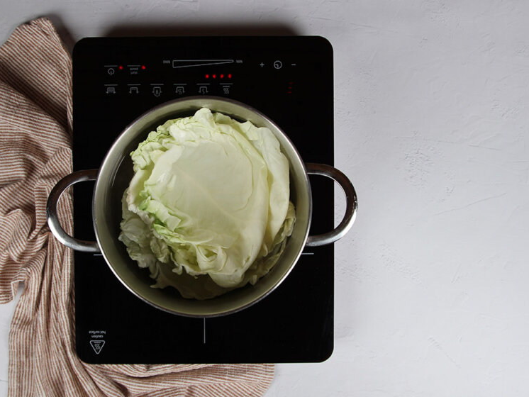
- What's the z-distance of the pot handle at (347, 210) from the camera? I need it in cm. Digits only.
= 59.5
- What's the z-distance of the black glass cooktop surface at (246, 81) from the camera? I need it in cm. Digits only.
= 70.6
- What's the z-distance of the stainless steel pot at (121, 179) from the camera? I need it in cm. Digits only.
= 64.4
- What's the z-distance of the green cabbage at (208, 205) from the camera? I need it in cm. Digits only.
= 61.6
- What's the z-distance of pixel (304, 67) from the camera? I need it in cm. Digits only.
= 71.1
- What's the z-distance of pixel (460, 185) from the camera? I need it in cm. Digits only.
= 76.8
